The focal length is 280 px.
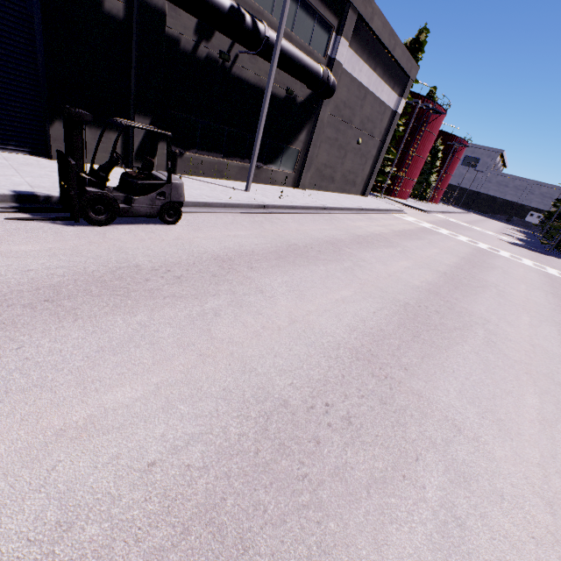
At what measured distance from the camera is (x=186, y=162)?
12688 mm

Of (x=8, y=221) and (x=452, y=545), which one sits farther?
(x=8, y=221)

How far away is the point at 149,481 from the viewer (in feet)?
7.55

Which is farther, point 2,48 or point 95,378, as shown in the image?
point 2,48

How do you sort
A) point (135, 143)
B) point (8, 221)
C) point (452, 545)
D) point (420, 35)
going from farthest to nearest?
1. point (420, 35)
2. point (135, 143)
3. point (8, 221)
4. point (452, 545)

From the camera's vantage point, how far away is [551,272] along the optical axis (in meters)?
18.2

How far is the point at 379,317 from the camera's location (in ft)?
19.7

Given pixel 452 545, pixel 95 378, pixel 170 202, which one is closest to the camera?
pixel 452 545

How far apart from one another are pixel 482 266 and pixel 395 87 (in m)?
17.4

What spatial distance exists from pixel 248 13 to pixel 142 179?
8542 millimetres

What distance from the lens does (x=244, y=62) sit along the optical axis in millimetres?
12484

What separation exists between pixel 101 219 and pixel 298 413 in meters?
5.94

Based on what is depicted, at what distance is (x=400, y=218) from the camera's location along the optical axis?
22.0 meters

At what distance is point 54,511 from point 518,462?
486 centimetres

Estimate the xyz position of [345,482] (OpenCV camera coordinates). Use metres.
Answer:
(0.63, 1.96, 2.72)

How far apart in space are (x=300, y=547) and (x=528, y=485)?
292cm

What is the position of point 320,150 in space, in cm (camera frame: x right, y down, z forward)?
(276, -901, 1941)

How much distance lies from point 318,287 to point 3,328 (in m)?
5.29

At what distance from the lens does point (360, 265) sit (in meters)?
8.88

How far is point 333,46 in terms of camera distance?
1589cm

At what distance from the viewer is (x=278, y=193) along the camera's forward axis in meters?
15.5

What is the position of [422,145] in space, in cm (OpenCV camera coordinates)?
(1953, -1845, 3847)

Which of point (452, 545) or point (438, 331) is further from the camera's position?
point (438, 331)
